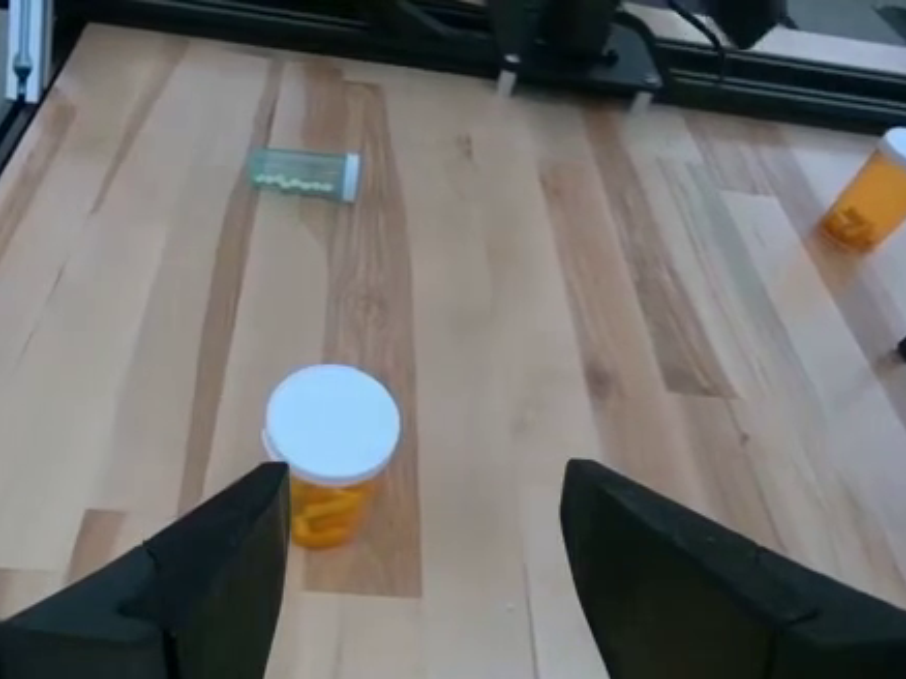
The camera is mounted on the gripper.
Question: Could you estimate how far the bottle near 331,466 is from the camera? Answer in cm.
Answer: Its depth is about 21.4 cm.

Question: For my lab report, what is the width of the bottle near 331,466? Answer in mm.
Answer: Somewhere near 40 mm.

